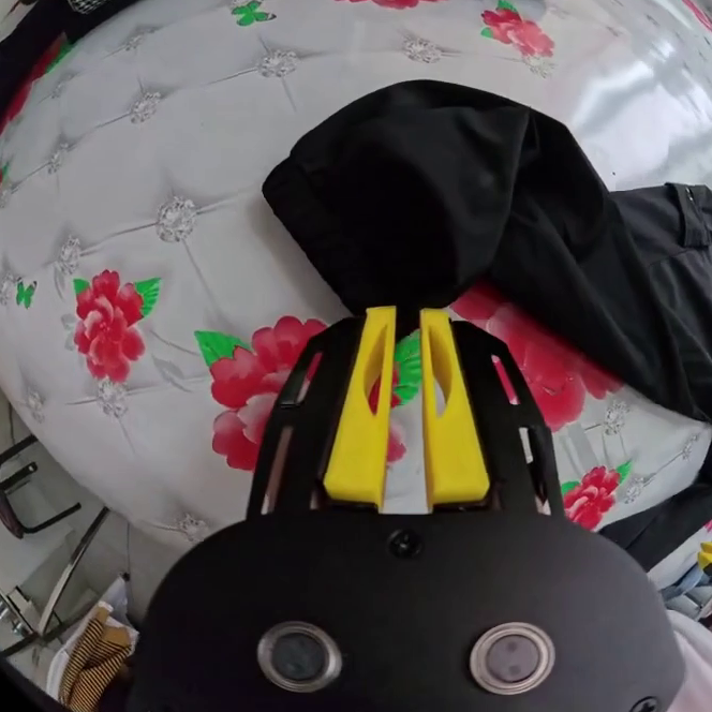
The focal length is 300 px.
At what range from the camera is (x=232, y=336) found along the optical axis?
17.1 centimetres

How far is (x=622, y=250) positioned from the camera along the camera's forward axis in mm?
148

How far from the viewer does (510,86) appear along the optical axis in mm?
145

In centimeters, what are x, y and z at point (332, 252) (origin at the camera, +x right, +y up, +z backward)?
(-1.4, 5.6, -16.0)

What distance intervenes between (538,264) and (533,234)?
0.018m

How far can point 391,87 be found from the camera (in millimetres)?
143

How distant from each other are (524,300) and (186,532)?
28.0cm

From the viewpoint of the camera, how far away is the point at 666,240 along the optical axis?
0.152 m

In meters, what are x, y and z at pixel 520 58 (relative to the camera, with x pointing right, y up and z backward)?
(0.124, 0.240, -0.140)

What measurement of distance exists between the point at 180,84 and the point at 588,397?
383 millimetres

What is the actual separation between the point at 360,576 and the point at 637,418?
26.9cm

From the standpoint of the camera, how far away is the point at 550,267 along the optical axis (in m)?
0.146

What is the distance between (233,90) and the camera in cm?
14.8

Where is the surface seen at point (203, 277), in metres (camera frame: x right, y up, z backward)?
(-0.093, 0.043, -0.166)

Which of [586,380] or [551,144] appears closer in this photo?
[551,144]

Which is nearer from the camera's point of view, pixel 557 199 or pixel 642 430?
pixel 557 199

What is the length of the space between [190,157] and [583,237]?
0.266m

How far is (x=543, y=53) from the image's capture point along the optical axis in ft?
0.449

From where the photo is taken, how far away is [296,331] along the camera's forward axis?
0.170 m

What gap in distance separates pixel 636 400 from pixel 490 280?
6.83 inches
